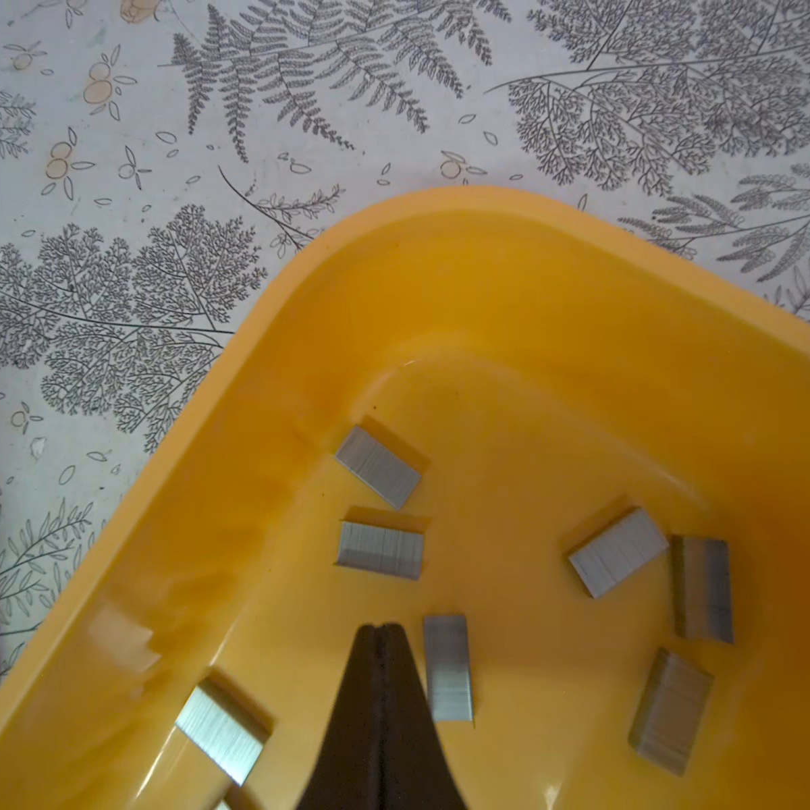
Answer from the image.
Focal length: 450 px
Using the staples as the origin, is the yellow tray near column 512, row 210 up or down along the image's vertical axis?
up

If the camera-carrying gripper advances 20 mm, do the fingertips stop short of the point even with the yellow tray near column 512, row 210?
Yes

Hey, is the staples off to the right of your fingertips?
Yes

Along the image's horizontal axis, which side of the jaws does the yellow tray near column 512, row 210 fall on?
right

